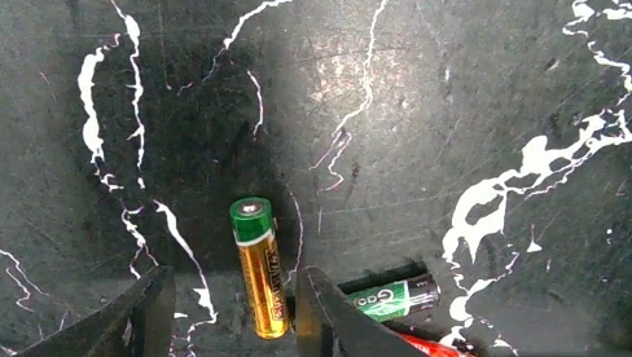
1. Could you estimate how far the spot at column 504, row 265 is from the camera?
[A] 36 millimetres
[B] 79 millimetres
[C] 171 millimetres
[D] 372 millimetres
[C] 171 millimetres
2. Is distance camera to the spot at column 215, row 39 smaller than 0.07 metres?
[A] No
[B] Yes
[A] No
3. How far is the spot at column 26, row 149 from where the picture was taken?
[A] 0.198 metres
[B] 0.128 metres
[B] 0.128 metres
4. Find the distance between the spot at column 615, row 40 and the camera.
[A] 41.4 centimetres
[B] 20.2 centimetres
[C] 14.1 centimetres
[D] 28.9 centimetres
[C] 14.1 centimetres
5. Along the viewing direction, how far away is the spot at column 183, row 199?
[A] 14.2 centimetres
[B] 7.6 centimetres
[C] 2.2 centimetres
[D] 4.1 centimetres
[A] 14.2 centimetres
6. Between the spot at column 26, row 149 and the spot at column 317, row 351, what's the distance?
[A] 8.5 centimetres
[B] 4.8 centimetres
[A] 8.5 centimetres
